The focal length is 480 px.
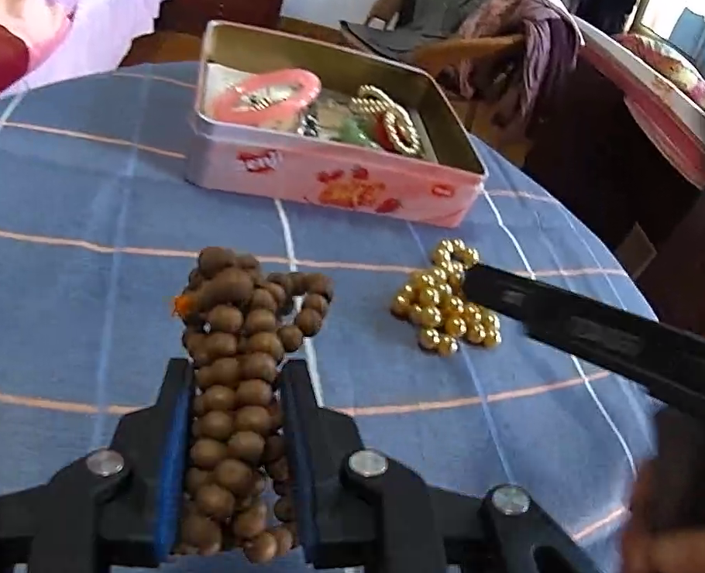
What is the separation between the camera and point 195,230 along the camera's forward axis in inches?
9.58

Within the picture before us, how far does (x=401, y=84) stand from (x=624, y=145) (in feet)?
4.46

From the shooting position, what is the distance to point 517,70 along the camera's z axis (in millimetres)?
1077

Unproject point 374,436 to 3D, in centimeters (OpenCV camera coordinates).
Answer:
(1.2, 6.5, 20.2)

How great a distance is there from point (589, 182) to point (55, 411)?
5.563 ft

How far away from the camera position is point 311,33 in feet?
7.31

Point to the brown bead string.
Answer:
(240, 385)

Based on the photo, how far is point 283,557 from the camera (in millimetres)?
151

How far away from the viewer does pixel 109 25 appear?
38.36 inches

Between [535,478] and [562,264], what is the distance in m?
0.19

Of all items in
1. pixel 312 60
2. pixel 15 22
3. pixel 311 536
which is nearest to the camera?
pixel 311 536

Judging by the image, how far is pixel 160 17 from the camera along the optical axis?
173.5 centimetres

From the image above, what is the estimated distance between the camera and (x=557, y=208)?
41.5cm

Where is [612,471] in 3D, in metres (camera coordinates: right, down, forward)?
(0.159, 0.107, 0.234)

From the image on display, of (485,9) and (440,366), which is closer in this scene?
(440,366)

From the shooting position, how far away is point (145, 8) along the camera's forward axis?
1287 mm

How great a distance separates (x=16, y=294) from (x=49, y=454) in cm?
7.8

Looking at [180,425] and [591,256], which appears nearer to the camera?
[180,425]
